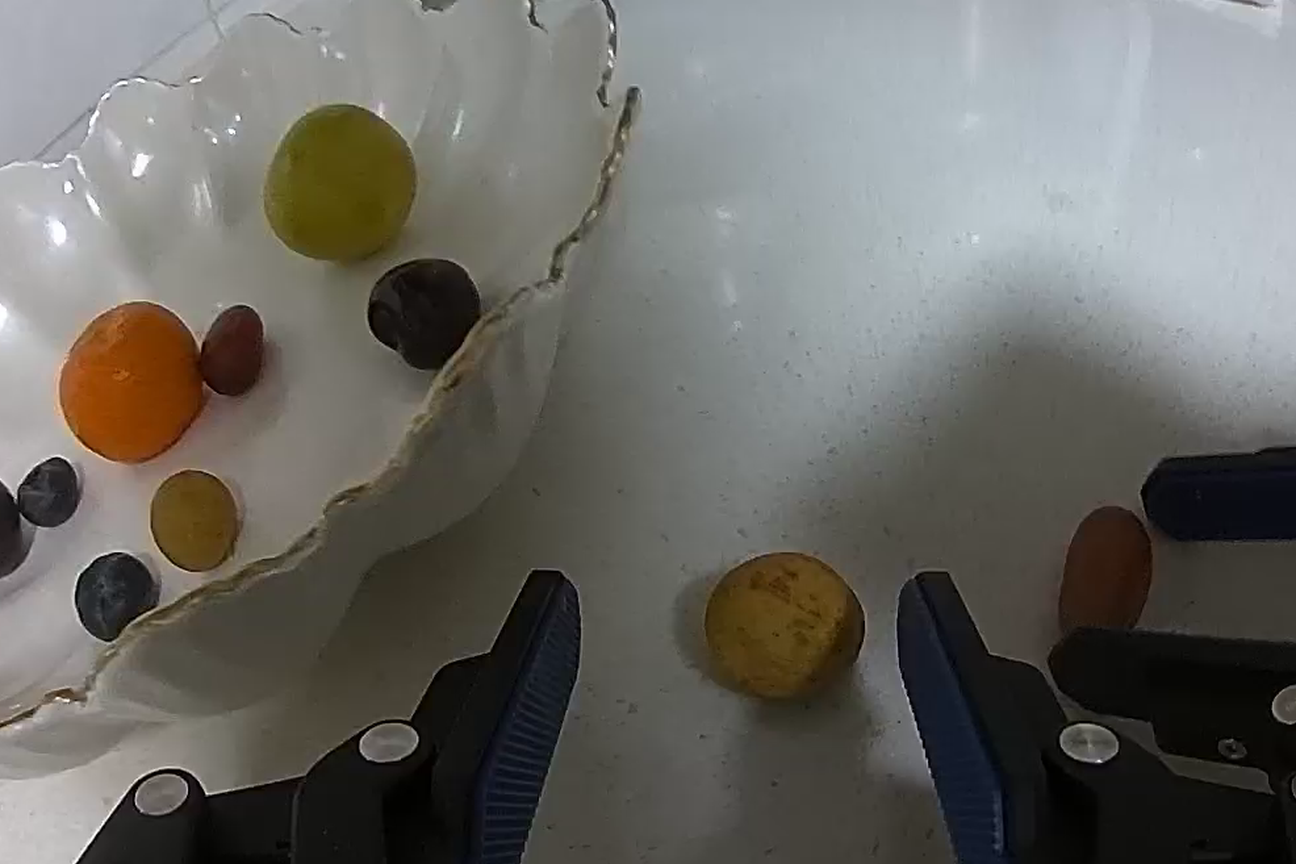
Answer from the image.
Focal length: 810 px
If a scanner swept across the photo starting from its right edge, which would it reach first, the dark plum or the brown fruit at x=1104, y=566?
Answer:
the brown fruit
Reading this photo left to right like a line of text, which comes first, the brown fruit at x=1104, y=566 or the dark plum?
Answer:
the dark plum
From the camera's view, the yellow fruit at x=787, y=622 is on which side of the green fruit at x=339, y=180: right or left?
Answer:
right
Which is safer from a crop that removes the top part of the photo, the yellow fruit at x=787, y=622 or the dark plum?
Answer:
the yellow fruit
